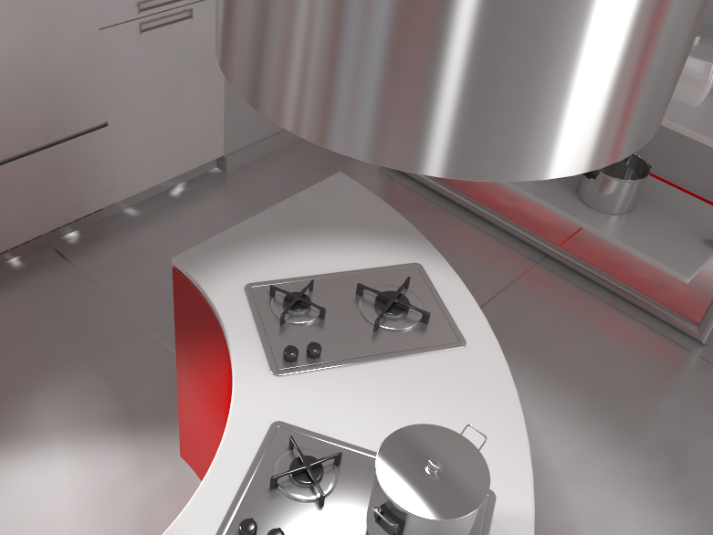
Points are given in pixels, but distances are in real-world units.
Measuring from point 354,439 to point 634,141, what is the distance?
845 millimetres

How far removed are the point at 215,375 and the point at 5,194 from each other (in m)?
1.46

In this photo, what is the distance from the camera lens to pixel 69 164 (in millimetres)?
3106

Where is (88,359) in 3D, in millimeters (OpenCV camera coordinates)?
(-949, 324, 2834)

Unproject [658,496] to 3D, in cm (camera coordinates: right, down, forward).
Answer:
(99, 75, 267)

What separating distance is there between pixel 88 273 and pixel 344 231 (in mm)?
1482

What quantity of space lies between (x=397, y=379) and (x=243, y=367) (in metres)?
0.33

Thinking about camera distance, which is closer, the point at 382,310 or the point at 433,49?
the point at 433,49

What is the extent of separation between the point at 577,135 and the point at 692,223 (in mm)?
2484

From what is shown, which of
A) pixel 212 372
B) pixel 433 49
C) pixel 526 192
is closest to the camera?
pixel 433 49

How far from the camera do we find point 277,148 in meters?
4.01

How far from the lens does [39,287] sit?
308 centimetres

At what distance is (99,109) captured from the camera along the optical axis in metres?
3.08

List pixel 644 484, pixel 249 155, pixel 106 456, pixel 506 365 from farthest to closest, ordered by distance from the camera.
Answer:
pixel 249 155 > pixel 644 484 > pixel 106 456 > pixel 506 365

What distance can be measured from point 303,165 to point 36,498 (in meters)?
2.07

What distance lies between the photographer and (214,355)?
1.95 m

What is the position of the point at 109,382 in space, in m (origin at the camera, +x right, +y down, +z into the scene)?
(-0.85, 0.39, 2.77)

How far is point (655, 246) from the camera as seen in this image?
9.96 feet

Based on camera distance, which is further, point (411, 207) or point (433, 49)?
point (411, 207)

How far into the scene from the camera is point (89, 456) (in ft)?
8.29

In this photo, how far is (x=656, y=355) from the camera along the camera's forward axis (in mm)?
3189

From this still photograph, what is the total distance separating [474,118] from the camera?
0.89 meters

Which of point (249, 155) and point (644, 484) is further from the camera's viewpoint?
point (249, 155)
